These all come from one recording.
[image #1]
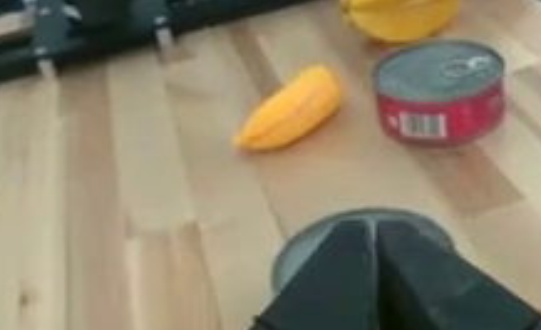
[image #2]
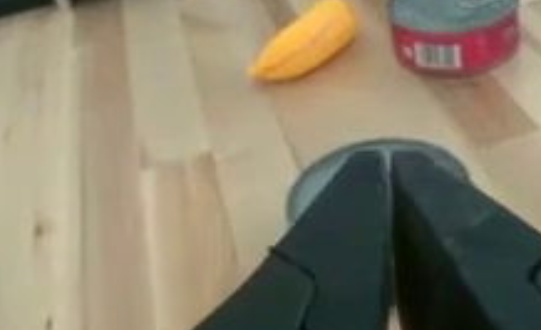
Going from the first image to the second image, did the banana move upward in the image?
yes

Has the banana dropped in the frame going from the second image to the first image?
yes

